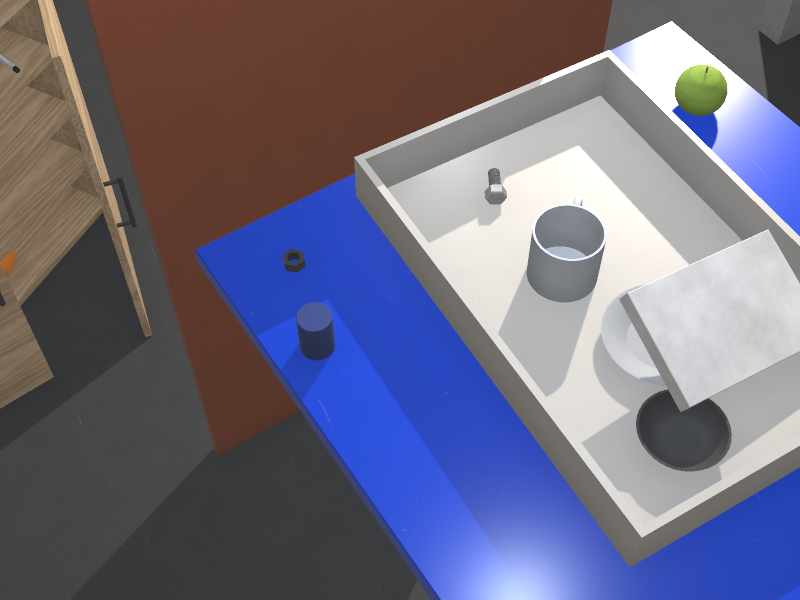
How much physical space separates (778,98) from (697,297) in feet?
5.161

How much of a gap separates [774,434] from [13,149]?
1.537m

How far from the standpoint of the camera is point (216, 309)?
5.871 feet

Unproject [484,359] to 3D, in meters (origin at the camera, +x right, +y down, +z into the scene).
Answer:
(0.099, 0.069, 1.310)

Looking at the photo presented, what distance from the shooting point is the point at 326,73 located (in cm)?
155.3

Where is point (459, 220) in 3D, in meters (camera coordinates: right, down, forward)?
(0.077, -0.103, 1.458)

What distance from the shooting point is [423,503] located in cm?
122.5

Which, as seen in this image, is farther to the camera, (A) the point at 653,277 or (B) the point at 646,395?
(A) the point at 653,277

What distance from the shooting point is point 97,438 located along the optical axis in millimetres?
2138

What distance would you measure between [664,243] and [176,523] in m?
1.068

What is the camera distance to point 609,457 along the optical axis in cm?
125.3

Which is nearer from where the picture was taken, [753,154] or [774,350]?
[774,350]

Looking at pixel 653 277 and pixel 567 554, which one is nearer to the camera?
pixel 567 554

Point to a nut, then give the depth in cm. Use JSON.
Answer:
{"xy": [291, 256], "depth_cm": 142.1}

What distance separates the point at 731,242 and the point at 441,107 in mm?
532

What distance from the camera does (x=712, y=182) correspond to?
1441 millimetres

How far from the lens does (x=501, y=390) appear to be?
130.3cm

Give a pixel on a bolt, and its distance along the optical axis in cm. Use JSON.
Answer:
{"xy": [495, 188], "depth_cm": 145.7}

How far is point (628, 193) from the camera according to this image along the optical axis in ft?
4.868
